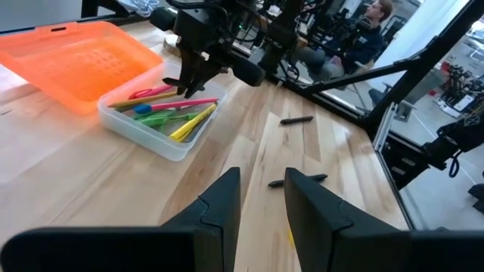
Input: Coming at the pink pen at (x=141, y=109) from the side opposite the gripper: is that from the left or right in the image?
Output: Left
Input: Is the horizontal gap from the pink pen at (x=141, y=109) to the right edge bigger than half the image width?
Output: Yes
